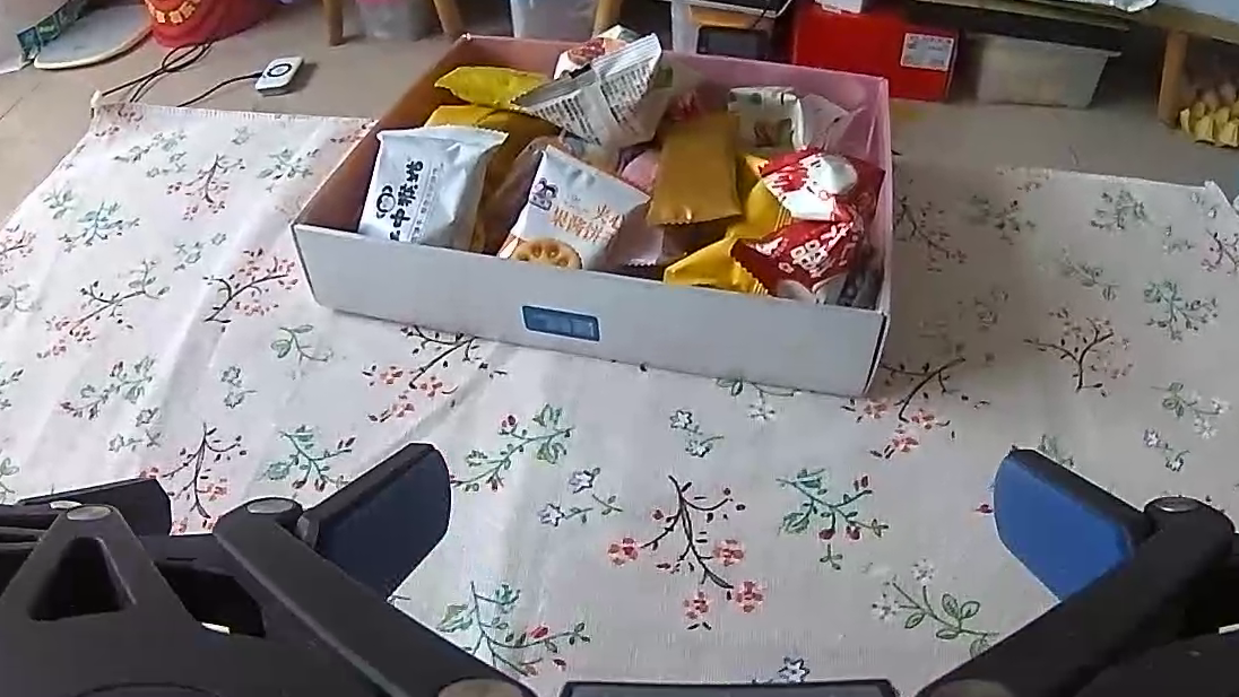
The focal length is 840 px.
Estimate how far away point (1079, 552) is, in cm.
10.0
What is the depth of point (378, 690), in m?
0.057
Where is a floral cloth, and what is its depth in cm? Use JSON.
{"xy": [656, 523], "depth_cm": 28.2}
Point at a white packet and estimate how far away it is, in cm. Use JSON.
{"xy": [423, 192], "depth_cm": 34.6}
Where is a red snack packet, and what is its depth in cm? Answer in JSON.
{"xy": [806, 258], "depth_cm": 30.6}
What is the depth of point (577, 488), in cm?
29.2
